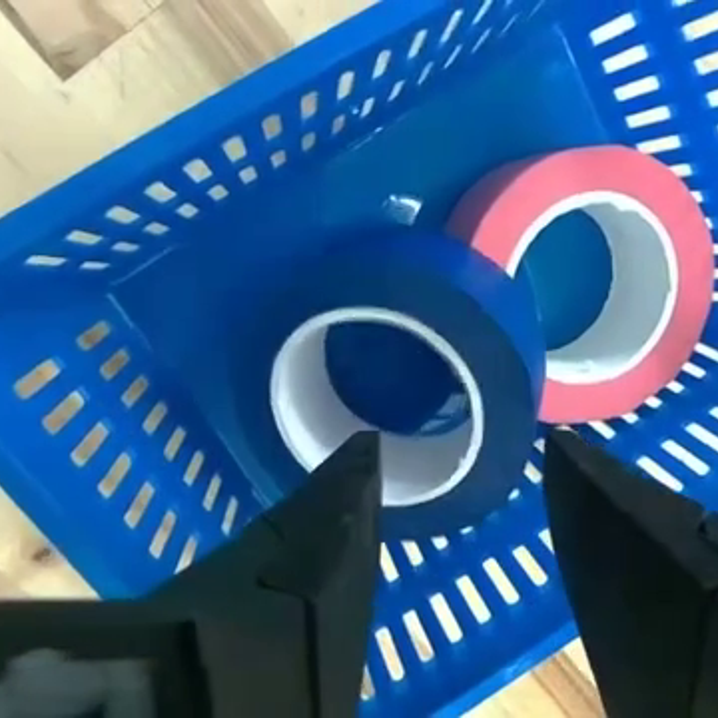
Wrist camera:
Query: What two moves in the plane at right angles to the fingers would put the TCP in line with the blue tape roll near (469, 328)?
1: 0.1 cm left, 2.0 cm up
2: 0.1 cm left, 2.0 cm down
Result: 1
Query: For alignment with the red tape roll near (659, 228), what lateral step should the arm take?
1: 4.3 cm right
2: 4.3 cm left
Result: 1
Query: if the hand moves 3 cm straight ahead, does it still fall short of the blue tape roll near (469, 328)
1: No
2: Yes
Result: 1
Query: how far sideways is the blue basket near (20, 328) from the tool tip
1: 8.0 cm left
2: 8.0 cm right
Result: 1
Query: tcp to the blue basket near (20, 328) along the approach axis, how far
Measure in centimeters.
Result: 1.3 cm.
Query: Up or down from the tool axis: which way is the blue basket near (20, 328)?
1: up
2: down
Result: 1
